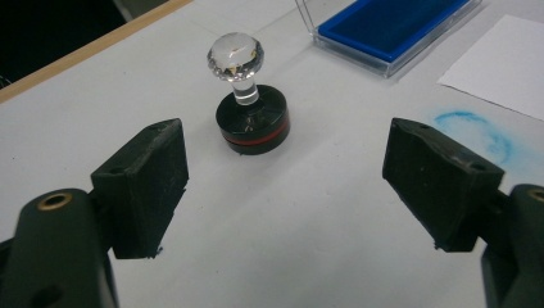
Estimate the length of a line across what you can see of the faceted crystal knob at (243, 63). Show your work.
True span ≈ 2.9 cm
Edge pixels: (224, 80), (261, 49)
Apparent span = √((261 - 224)² + (80 - 49)²) = 48 px
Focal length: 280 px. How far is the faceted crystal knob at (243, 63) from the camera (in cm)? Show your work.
Depth = focal length × true span / apparent span = 280 × 2.9 / 48 = 16.9 cm
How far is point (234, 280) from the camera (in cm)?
15.4
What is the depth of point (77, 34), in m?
1.41
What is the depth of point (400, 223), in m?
0.15
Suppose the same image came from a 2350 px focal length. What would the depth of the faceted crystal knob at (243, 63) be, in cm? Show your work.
Depth = focal length × true span / apparent span = 2350 × 2.9 / 48 = 142.0 cm
